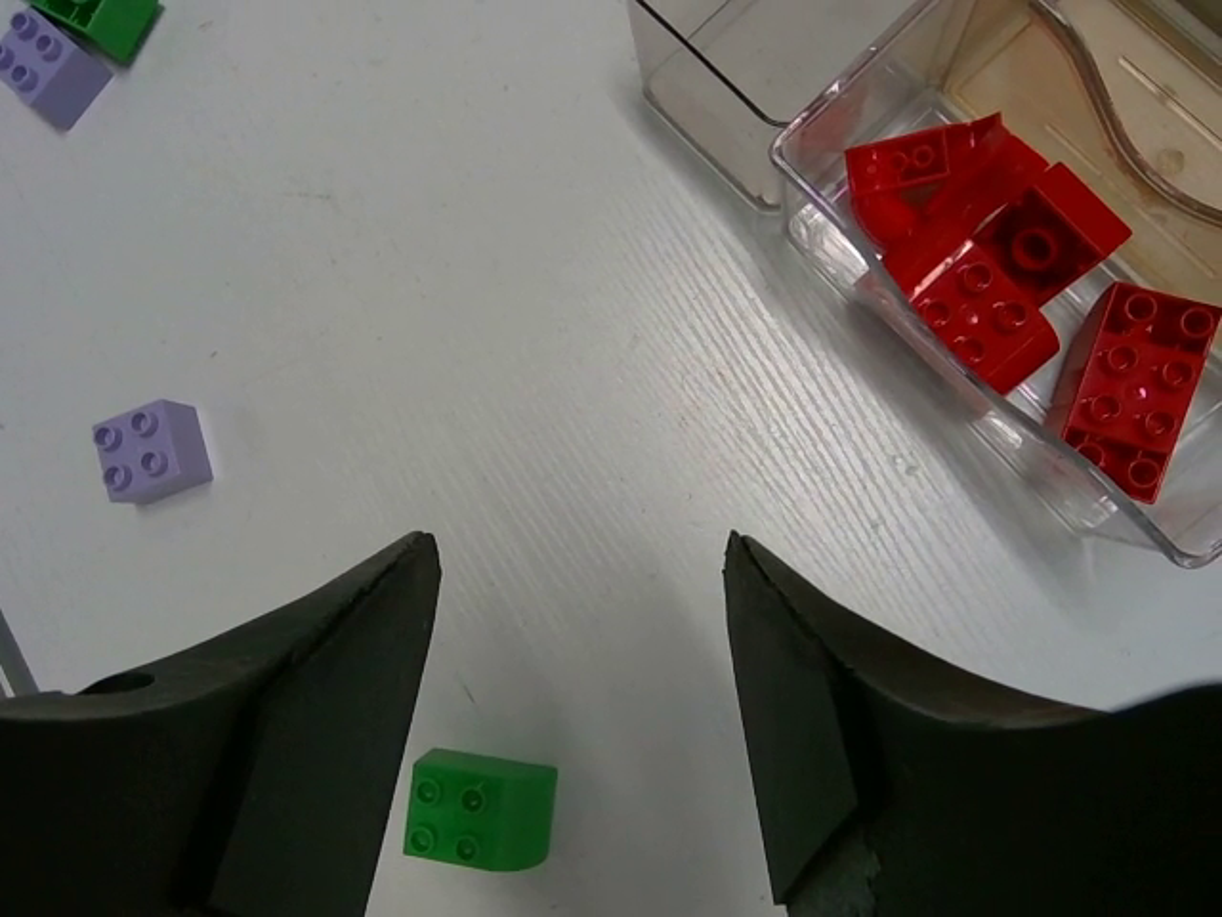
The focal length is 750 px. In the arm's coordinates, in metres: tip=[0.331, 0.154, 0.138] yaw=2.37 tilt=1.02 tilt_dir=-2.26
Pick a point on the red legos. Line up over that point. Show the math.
Red legos: pixel (993, 287)
Where the gripper would land: (637, 558)
Offset right in the image: about 0.115 m
Offset up in the image: about 0.085 m
Image right, in the arm's axes = (cos(yaw), sin(yaw)) = (cos(2.37), sin(2.37)) = (-0.717, 0.697)
Image up, in the arm's axes = (-sin(yaw), cos(yaw)) = (-0.697, -0.717)
Move = offset right * image right + offset up * image up = 0.115 * (-0.717, 0.697) + 0.085 * (-0.697, -0.717) = (-0.142, 0.019) m
Goal = tip + move = (0.331, 0.154) + (-0.142, 0.019) = (0.189, 0.173) m
Length of the move = sqrt((-0.142)^2 + 0.019^2) = 0.143 m
Already lined up (within 0.02 m)? 0.143 >= 0.02, so no
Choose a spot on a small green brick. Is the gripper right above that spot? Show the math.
Small green brick: pixel (480, 809)
Where the gripper would land: (637, 558)
Offset right in the image: about -0.051 m
Offset up in the image: about -0.084 m
Image right, in the arm's axes = (cos(yaw), sin(yaw)) = (cos(2.37), sin(2.37)) = (-0.717, 0.697)
Image up, in the arm's axes = (-sin(yaw), cos(yaw)) = (-0.697, -0.717)
Move = offset right * image right + offset up * image up = -0.051 * (-0.717, 0.697) + (-0.084) * (-0.697, -0.717) = (0.095, 0.025) m
Goal = tip + move = (0.331, 0.154) + (0.095, 0.025) = (0.426, 0.179) m
Length of the move = sqrt(0.095^2 + 0.025^2) = 0.098 m
Lined up (within 0.02 m)? 0.098 >= 0.02, so no
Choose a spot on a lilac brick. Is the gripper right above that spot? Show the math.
Lilac brick: pixel (151, 453)
Where the gripper would land: (637, 558)
Offset right in the image: about -0.183 m
Offset up in the image: about 0.037 m
Image right, in the arm's axes = (cos(yaw), sin(yaw)) = (cos(2.37), sin(2.37)) = (-0.717, 0.697)
Image up, in the arm's axes = (-sin(yaw), cos(yaw)) = (-0.697, -0.717)
Move = offset right * image right + offset up * image up = -0.183 * (-0.717, 0.697) + 0.037 * (-0.697, -0.717) = (0.105, -0.154) m
Goal = tip + move = (0.331, 0.154) + (0.105, -0.154) = (0.436, 0.000) m
Length of the move = sqrt(0.105^2 + (-0.154)^2) = 0.186 m
Lined up (within 0.02 m)? 0.186 >= 0.02, so no
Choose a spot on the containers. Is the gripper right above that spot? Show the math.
Containers: pixel (716, 98)
Where the gripper would land: (637, 558)
Offset right in the image: about 0.030 m
Offset up in the image: about 0.143 m
Image right, in the arm's axes = (cos(yaw), sin(yaw)) = (cos(2.37), sin(2.37)) = (-0.717, 0.697)
Image up, in the arm's axes = (-sin(yaw), cos(yaw)) = (-0.697, -0.717)
Move = offset right * image right + offset up * image up = 0.030 * (-0.717, 0.697) + 0.143 * (-0.697, -0.717) = (-0.121, -0.082) m
Goal = tip + move = (0.331, 0.154) + (-0.121, -0.082) = (0.210, 0.072) m
Length of the move = sqrt((-0.121)^2 + (-0.082)^2) = 0.146 m
Lined up (within 0.02 m)? 0.146 >= 0.02, so no
